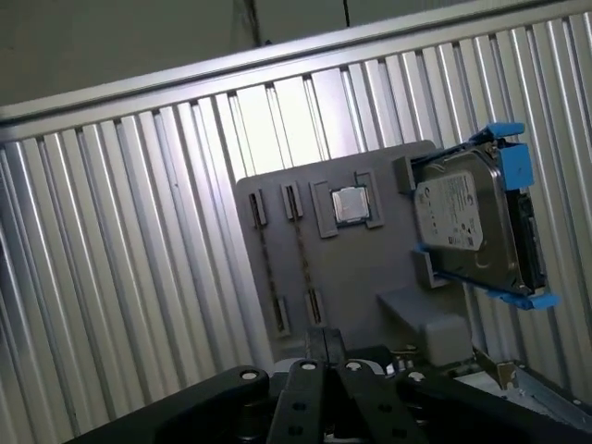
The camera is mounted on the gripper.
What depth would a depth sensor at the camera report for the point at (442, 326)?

24 cm

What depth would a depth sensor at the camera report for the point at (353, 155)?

37 cm

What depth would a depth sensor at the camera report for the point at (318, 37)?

36 cm

